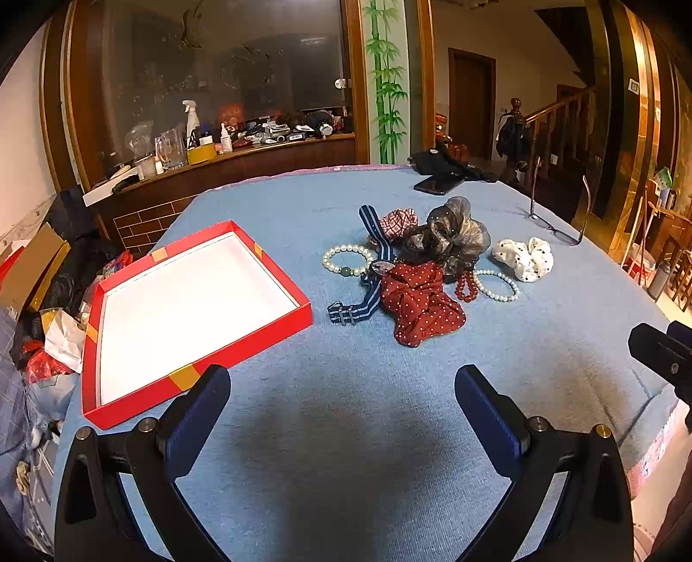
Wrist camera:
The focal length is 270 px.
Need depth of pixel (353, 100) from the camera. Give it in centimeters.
Approximately 75.1 cm.
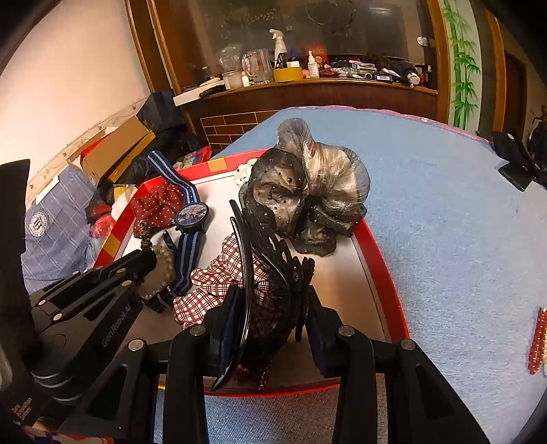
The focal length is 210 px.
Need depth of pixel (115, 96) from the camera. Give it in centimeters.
Approximately 88.9 cm.
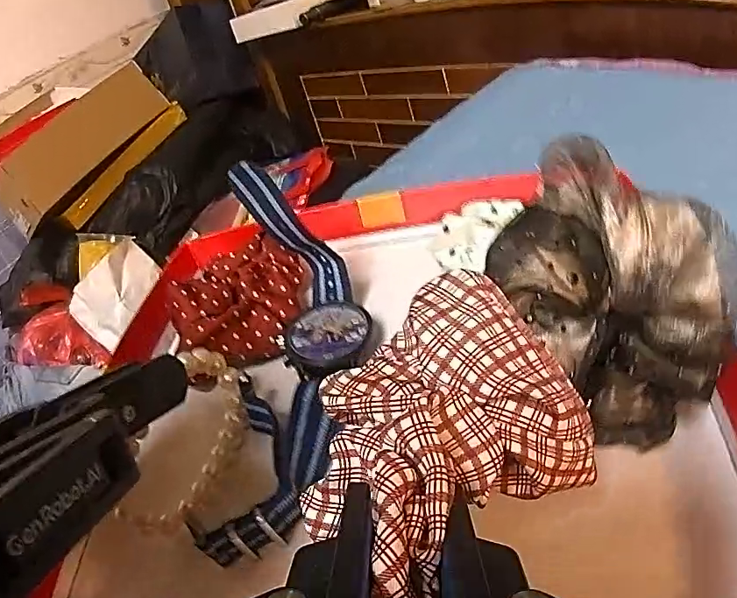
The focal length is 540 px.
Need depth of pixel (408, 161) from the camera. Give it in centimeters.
Approximately 42.6 cm.
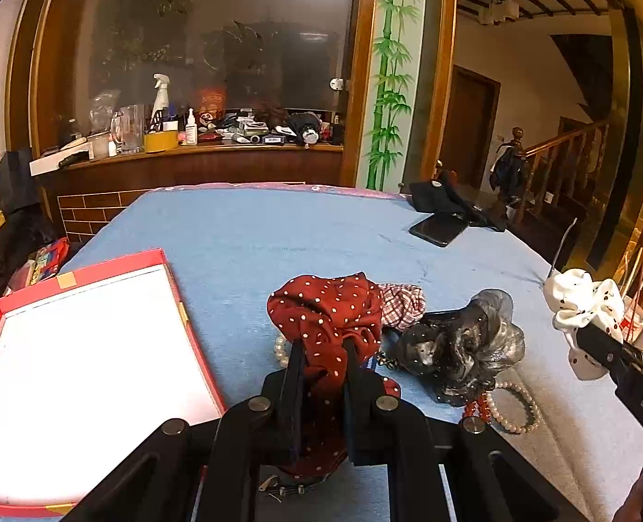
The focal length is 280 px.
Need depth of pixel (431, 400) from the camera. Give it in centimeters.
Approximately 20.2 cm.
